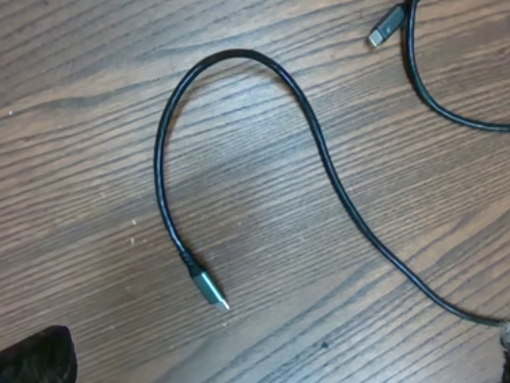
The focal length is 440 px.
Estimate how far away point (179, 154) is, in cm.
25.5
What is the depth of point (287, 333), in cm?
27.1
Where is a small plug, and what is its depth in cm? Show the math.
Location: (390, 23)
Edges: (369, 43), (404, 9)
Size in the image = sqrt((404 - 369)**2 + (43 - 9)**2) = 49 px
True size ~ 3.0 cm
Distance from the camera = focal length * true size / size in the image = 440 * 3.0 / 49 = 26.9 cm
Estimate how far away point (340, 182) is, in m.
0.269
